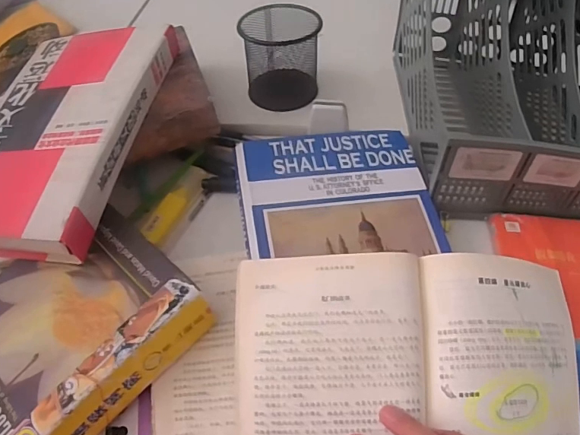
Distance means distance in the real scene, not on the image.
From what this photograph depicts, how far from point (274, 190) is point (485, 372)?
9.08 inches

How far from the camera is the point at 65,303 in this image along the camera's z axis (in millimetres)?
330

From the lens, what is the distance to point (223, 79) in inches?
21.75

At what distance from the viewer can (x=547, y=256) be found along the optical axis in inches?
15.64

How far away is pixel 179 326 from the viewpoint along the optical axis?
0.33 meters

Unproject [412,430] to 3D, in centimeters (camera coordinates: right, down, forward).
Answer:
(8.0, 13.5, 27.1)

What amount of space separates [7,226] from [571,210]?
52.3 cm

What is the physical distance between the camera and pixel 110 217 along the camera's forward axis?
0.38 metres

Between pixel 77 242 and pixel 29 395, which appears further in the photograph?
pixel 77 242

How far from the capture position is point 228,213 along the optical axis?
46.0 centimetres

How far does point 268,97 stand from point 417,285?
30.6 cm

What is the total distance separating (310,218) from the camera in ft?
1.30

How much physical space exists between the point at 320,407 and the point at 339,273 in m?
0.10

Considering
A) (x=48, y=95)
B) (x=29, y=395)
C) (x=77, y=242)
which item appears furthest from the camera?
(x=48, y=95)

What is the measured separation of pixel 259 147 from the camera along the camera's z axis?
443mm

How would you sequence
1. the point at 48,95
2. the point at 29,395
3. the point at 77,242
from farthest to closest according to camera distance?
the point at 48,95, the point at 77,242, the point at 29,395

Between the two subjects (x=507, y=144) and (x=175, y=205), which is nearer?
(x=507, y=144)

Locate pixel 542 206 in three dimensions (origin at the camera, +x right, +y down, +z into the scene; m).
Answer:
(0.249, -0.022, 0.418)

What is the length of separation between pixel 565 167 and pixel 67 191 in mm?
423

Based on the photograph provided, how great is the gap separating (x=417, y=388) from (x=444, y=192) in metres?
0.19

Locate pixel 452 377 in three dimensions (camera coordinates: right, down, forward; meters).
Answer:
(0.114, 0.108, 0.298)

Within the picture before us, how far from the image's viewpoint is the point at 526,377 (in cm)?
29.5
